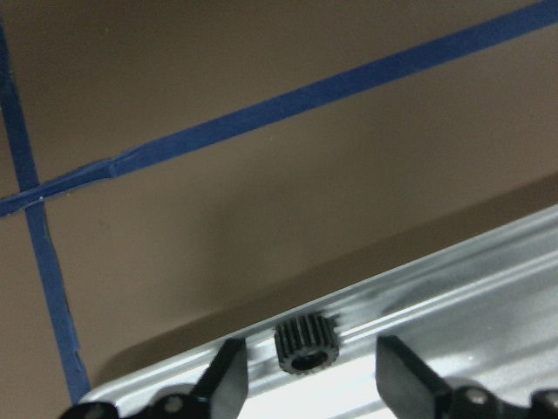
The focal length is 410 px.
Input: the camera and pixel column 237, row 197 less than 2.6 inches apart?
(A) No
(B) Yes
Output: (A)
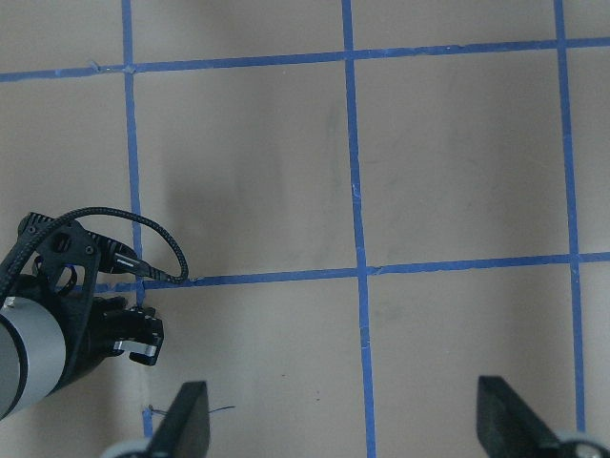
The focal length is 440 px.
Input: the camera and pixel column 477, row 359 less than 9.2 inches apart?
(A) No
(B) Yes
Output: (A)
